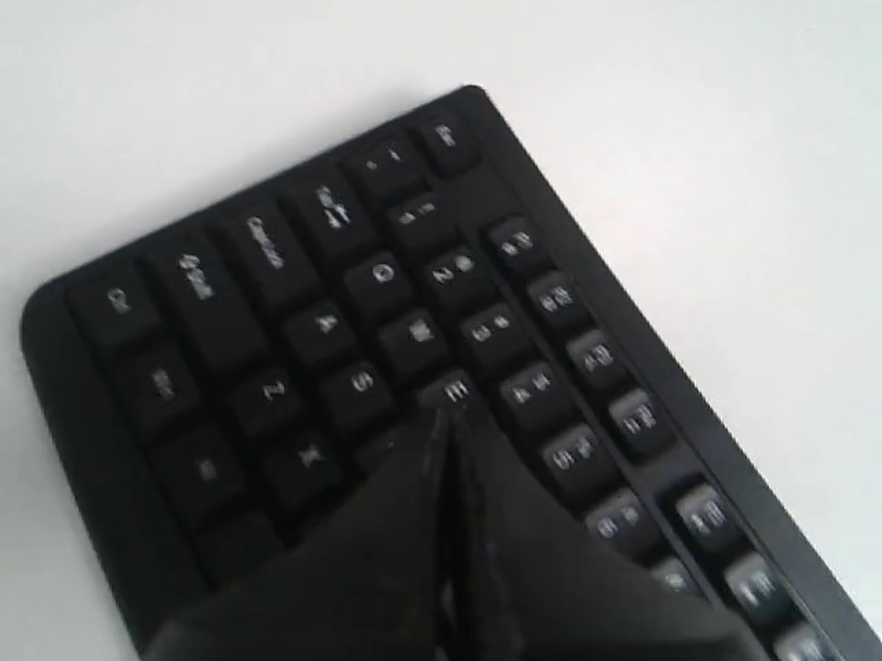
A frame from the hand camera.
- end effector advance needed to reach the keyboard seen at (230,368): 50 mm
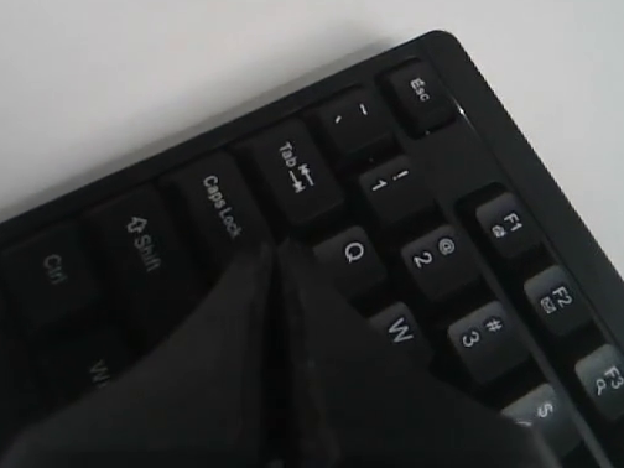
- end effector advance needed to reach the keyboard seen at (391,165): 33 mm
